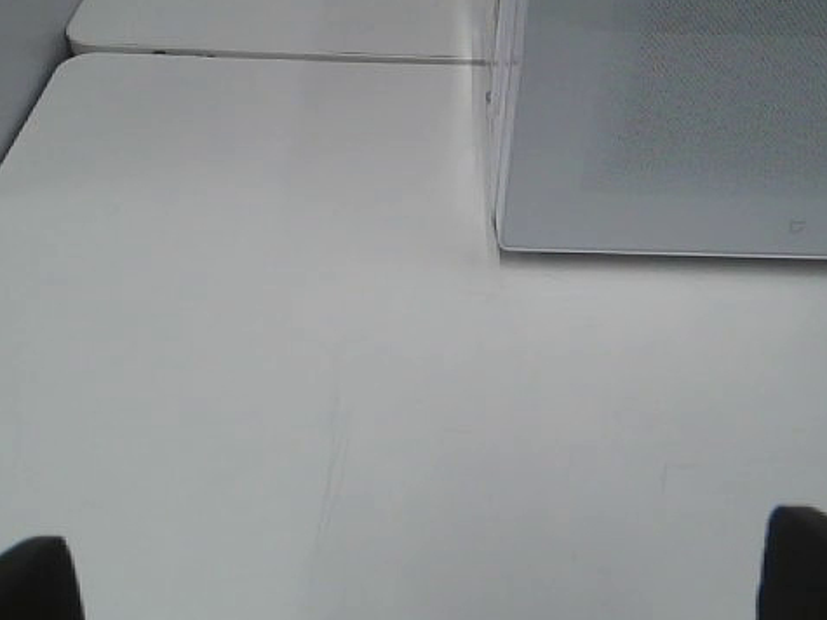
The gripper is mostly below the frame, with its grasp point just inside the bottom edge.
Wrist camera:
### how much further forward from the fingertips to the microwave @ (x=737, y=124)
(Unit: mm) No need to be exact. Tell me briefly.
Around 384 millimeters forward.

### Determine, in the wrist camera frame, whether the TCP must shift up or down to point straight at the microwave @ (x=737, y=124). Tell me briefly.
Shift up.

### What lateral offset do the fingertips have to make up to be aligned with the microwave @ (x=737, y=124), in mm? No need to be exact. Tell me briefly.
Roughly 175 millimeters right for the microwave @ (x=737, y=124).

